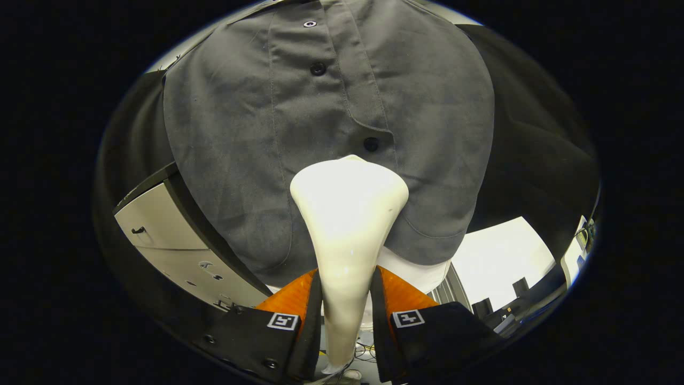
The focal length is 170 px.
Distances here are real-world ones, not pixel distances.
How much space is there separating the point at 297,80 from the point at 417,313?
0.225 m

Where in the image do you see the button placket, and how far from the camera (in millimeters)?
[342, 80], 133 millimeters

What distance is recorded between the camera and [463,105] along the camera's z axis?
0.454 feet

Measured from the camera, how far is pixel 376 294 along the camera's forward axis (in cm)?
9.3

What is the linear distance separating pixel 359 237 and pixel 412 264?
16.9 cm

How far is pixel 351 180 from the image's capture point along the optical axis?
5.82 inches

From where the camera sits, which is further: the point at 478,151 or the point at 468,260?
the point at 468,260

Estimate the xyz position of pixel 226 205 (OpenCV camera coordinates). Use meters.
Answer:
(-0.146, 0.008, 0.177)

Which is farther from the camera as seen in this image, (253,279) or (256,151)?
(253,279)

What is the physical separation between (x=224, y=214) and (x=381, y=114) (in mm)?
223

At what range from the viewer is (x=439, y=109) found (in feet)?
0.480

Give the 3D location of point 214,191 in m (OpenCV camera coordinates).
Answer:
(-0.161, -0.011, 0.169)

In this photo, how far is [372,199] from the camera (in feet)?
0.464

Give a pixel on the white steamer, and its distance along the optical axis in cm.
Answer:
(347,214), 13.4 cm

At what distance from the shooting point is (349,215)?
0.439 ft

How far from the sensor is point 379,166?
0.540 feet

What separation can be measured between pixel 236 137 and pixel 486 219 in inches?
54.79

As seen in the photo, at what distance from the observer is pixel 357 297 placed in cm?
11.2
